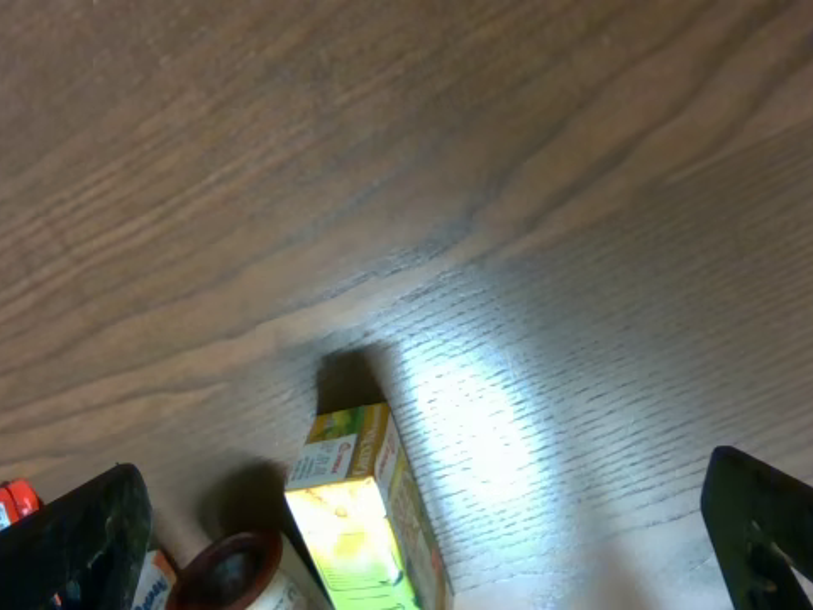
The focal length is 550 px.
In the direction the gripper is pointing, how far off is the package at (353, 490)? 9.3 cm
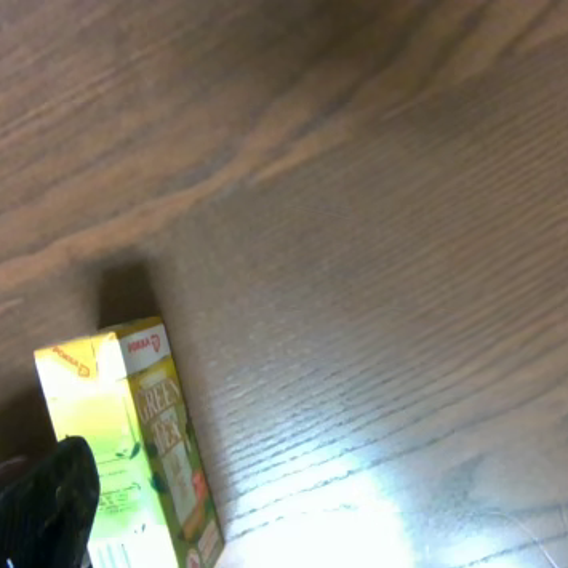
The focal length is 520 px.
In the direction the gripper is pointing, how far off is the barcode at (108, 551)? 8.5 cm
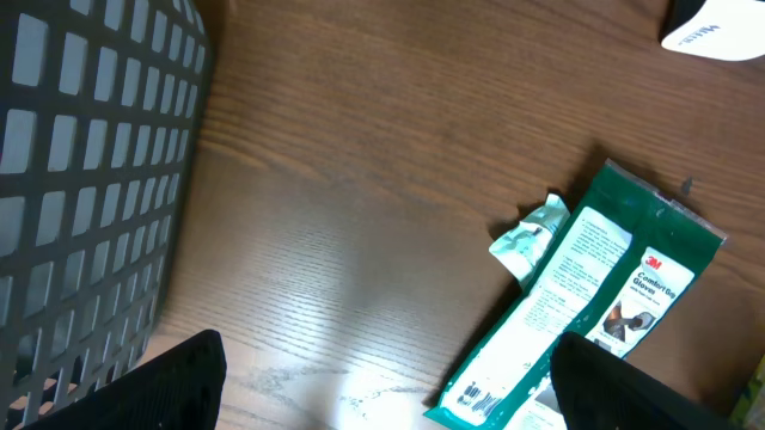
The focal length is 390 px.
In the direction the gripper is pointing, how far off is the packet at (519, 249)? 23.9 cm
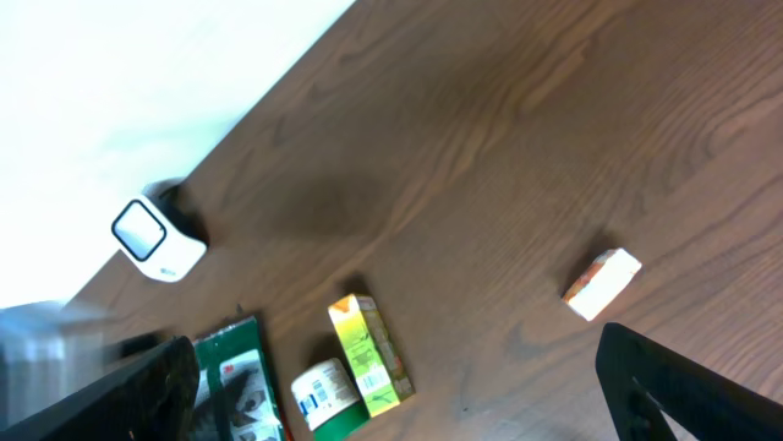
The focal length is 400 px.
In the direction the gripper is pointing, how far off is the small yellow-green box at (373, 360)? 26.5 cm
